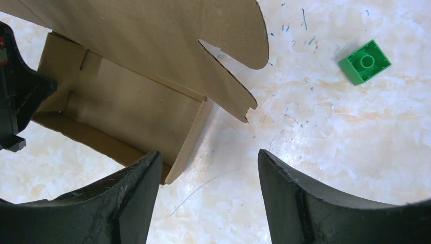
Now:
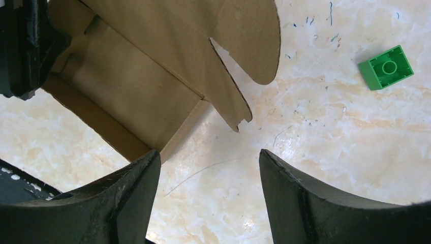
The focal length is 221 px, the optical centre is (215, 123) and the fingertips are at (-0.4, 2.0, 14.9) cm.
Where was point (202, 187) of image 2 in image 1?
[206, 202]
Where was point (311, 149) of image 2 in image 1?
[307, 150]
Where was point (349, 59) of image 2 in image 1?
[329, 58]
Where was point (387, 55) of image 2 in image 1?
[363, 50]
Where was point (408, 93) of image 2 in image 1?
[391, 83]
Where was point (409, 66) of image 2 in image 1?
[386, 58]
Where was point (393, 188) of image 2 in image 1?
[394, 178]
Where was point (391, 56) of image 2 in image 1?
[367, 50]
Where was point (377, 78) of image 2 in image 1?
[358, 73]
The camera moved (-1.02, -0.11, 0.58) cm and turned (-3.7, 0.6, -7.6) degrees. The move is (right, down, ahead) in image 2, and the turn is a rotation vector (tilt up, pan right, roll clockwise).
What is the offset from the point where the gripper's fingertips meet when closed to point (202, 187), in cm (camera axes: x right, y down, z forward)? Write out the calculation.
Same point in image 1: (206, 202)
Lens distortion: small
Corrected for the turn = (206, 202) rotated by (3.7, -0.6, 7.6) degrees = (195, 184)
Disparity in x = 195 − 202 = -7 px, too small to triangulate
Estimated depth ≈ 26.2 cm
Right of the camera = (x − centre x) × depth / focal length = (202 − 215) × 26.2 / 221 = -1.5 cm
Down from the camera = (y − centre y) × depth / focal length = (187 − 123) × 26.2 / 221 = 7.6 cm
Offset = (right, down, depth) − fingertips = (-1.5, 7.6, 26.2) − (-0.4, 2.0, 14.9) = (-1.1, 5.6, 11.3) cm
Between the fingers? no
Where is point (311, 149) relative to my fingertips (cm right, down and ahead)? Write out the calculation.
Same point in image 1: (307, 150)
Lens distortion: small
Corrected for the turn = (307, 150) rotated by (3.7, -0.6, 7.6) degrees = (300, 147)
Disparity in x = 300 − 311 = -11 px
Pixels from centre = 300 − 215 = 85 px
Depth = (focal length × move right − pixels from centre × move ahead) / disparity = (221 × (-1.02) − 85 × 0.58) / (-11) = (-225.42 − 49.3) / (-11) = -274.72 / (-11) = 25.0 cm
Right of the camera = (x − centre x) × depth / focal length = (311 − 215) × 25.0 / 221 = 10.9 cm
Down from the camera = (y − centre y) × depth / focal length = (149 − 123) × 25.0 / 221 = 2.9 cm
Offset = (right, down, depth) − fingertips = (10.9, 2.9, 25.0) − (-0.4, 2.0, 14.9) = (11.3, 0.9, 10.1) cm
Between the fingers? no
